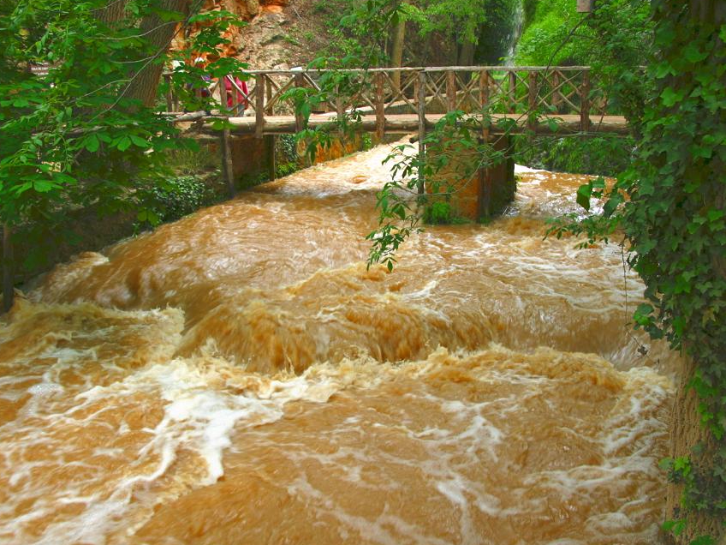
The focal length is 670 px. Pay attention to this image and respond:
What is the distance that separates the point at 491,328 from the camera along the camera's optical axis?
6.97m

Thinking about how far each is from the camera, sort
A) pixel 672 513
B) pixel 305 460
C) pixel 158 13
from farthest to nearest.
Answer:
1. pixel 158 13
2. pixel 305 460
3. pixel 672 513

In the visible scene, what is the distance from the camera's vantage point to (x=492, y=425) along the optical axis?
17.5ft

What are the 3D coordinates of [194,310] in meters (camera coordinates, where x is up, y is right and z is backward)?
(-0.43, -1.91, -7.59)

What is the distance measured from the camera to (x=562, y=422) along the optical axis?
17.5 feet

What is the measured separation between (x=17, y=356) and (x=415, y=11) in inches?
501

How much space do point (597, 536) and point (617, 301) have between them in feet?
11.8

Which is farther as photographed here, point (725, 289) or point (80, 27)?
point (80, 27)

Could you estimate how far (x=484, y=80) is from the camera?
1016 centimetres

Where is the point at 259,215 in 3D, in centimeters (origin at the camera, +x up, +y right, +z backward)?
(89, -162, -1051)

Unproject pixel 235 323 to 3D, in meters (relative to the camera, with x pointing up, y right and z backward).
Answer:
(-0.52, -1.30, -6.84)

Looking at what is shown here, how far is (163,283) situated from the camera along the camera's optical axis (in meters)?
8.35

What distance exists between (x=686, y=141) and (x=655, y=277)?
664mm

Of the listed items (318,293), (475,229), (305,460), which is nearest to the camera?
(305,460)

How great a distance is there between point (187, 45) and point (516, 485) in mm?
5190

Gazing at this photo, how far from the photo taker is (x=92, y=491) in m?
4.52

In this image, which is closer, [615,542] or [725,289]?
[725,289]

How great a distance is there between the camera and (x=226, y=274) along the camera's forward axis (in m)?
8.36

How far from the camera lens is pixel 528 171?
13579 millimetres

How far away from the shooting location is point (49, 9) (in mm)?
5632

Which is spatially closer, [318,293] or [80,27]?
[80,27]

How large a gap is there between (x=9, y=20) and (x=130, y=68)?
129 centimetres

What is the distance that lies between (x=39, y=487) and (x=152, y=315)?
3312 millimetres
